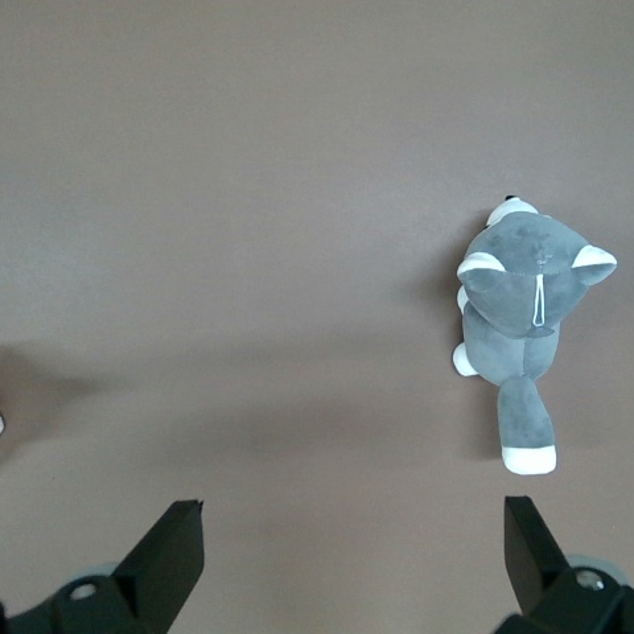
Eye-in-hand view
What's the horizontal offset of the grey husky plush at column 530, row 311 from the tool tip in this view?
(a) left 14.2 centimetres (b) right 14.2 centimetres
b
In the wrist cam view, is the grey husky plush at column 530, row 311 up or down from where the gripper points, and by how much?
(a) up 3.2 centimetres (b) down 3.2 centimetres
a
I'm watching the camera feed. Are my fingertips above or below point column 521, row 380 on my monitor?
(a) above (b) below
b
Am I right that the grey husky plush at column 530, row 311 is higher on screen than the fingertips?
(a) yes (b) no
a
